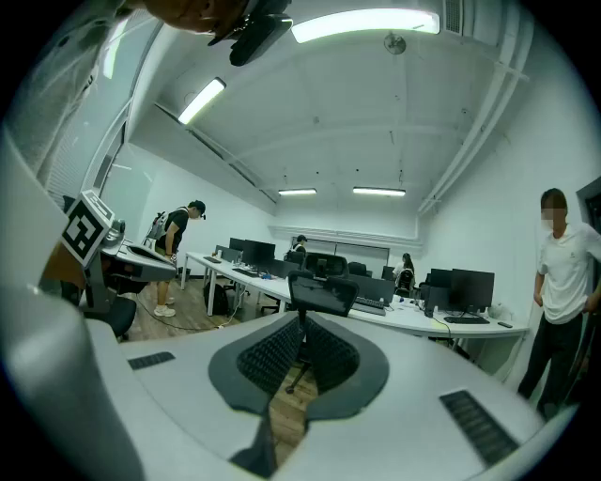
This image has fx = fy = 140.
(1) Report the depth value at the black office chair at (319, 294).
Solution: 0.98 m
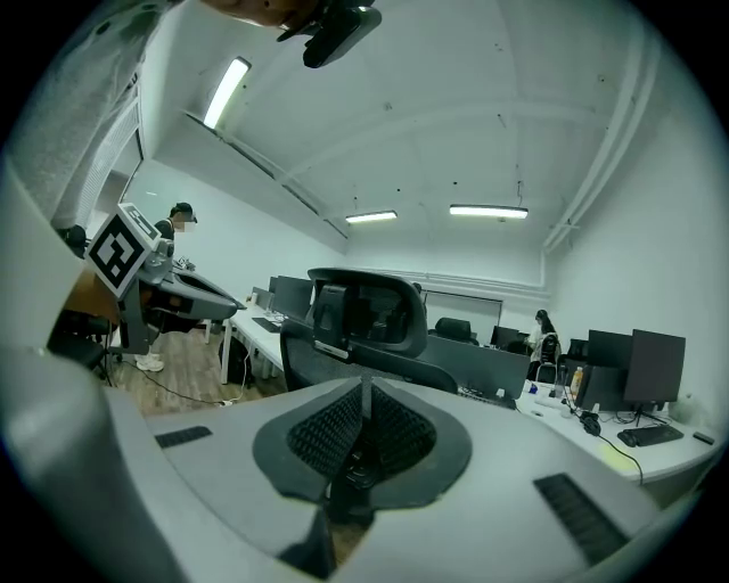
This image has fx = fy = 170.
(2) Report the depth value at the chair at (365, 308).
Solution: 0.35 m
